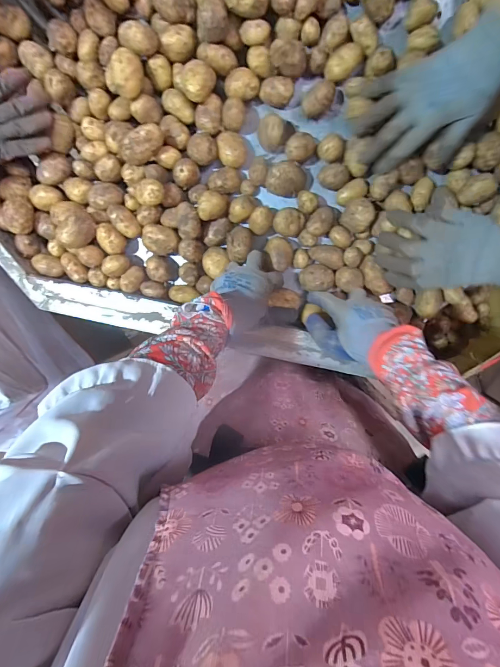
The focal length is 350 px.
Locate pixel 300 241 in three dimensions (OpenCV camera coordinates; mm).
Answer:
(79, -143, 539)

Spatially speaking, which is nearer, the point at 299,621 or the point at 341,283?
the point at 299,621

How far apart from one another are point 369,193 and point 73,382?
0.46 meters

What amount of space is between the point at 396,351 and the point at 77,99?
56.8cm

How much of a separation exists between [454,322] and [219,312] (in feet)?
1.96

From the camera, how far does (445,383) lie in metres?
0.35

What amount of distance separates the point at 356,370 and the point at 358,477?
0.28m

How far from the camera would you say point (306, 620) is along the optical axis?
149 mm

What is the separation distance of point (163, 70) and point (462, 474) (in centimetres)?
61.3

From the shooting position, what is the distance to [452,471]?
0.32m

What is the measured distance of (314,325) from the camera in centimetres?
48.8

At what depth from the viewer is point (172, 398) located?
1.051 feet

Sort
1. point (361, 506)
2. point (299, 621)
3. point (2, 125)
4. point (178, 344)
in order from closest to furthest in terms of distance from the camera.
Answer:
point (299, 621) → point (361, 506) → point (178, 344) → point (2, 125)

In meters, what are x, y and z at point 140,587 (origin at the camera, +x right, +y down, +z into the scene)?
(-0.054, 0.125, 0.171)

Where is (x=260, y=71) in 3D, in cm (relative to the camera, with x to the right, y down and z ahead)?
(1.5, -35.8, 47.5)

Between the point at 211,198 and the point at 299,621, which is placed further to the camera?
the point at 211,198

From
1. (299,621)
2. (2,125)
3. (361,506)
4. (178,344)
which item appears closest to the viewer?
(299,621)

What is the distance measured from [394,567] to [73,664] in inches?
6.02

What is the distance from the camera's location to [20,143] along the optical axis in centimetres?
49.1

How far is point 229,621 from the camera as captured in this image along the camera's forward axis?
0.14 m

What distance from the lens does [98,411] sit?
0.26 meters

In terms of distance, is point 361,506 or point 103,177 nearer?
point 361,506

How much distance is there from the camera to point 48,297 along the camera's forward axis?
21.20 inches
